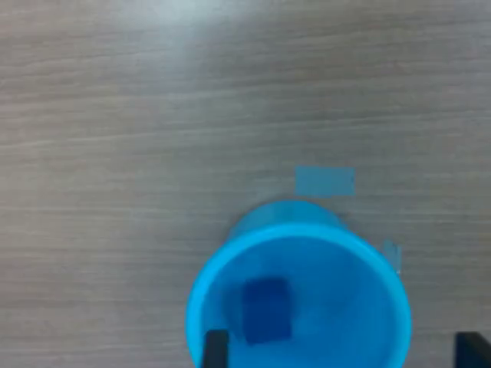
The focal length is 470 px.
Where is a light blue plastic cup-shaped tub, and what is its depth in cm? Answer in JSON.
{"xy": [351, 318], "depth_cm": 26.6}
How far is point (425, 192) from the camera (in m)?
0.268
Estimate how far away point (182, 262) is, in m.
0.286
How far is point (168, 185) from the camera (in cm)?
27.6
